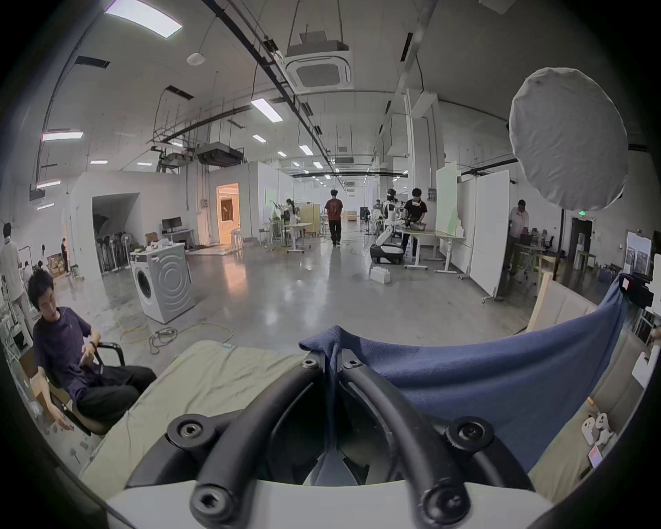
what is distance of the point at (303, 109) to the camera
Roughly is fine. 478 centimetres
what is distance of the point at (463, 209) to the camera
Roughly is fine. 306 centimetres
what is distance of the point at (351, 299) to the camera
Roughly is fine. 252 centimetres
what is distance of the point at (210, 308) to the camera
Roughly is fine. 221 centimetres
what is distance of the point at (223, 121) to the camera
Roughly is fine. 472 centimetres
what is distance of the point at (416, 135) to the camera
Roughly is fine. 452 centimetres
